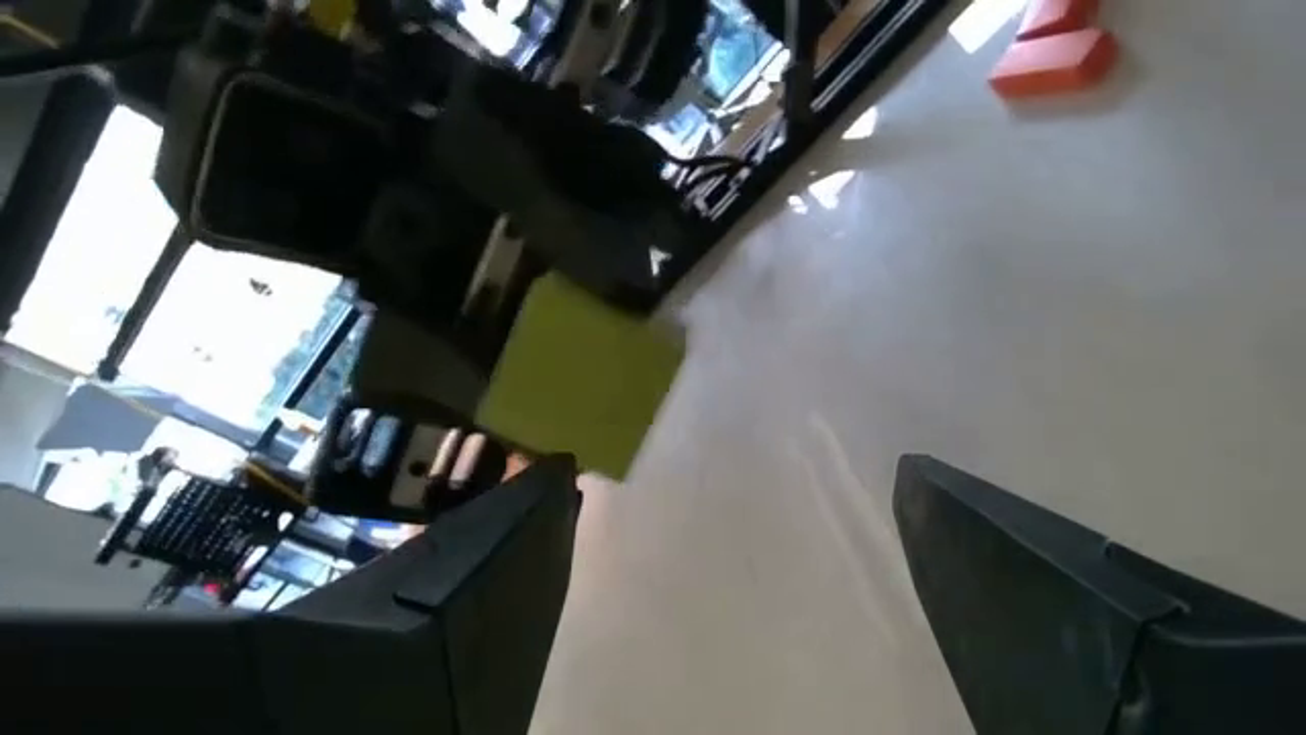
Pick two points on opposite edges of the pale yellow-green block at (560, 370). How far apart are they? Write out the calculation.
True size ≈ 2.9 cm
Opposite edges: (506, 345), (654, 415)
Size in the image = √((654 − 506)² + (415 − 345)²) = 164 px
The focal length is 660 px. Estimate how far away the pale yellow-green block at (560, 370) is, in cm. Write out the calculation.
Distance from the camera = focal length × true size ÷ size in the image = 660 × 2.9 ÷ 164 = 11.7 cm
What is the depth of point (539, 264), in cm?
18.8
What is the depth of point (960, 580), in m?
0.085
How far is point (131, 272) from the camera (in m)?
2.952
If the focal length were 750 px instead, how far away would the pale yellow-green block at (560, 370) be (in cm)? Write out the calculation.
Distance from the camera = focal length × true size ÷ size in the image = 750 × 2.9 ÷ 164 = 13.3 cm
